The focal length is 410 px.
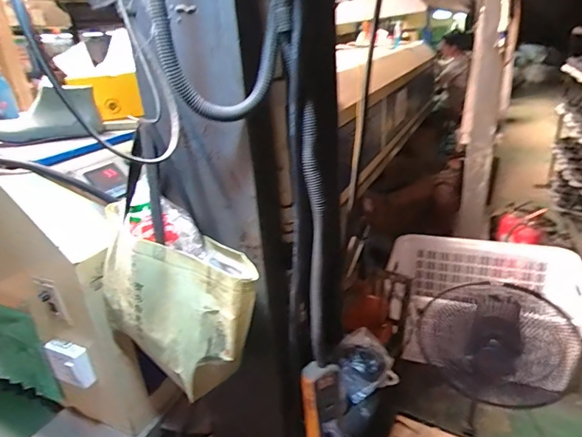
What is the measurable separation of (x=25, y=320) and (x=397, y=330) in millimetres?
1395

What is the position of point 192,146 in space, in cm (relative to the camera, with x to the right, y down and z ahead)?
(-14.1, -10.3, 59.2)

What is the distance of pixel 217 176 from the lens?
589mm

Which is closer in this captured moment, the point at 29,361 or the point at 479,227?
the point at 29,361

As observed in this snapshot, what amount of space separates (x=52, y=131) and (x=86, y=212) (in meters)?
0.30

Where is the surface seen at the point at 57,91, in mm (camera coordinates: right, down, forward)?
(-500, -271, 885)

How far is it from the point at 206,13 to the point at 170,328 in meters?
0.43

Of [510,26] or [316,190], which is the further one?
[510,26]

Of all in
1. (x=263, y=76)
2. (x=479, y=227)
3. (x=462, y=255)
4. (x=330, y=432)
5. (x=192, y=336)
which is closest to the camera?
(x=263, y=76)

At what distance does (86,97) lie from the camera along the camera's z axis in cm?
93.4

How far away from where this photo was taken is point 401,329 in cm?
178.9

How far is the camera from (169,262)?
0.58 metres

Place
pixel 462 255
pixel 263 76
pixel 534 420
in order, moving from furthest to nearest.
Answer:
pixel 462 255 > pixel 534 420 > pixel 263 76

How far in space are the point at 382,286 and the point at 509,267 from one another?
91.0cm

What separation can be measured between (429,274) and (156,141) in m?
2.09

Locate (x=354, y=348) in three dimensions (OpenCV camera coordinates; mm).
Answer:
(153, 314, 993)

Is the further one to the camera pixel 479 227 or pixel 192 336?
pixel 479 227

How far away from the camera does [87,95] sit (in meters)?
0.93

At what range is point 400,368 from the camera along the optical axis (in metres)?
2.00

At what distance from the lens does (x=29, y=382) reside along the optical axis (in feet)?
3.32

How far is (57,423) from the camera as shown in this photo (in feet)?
3.17

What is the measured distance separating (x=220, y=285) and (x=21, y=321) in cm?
63.9

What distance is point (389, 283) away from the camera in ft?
5.91
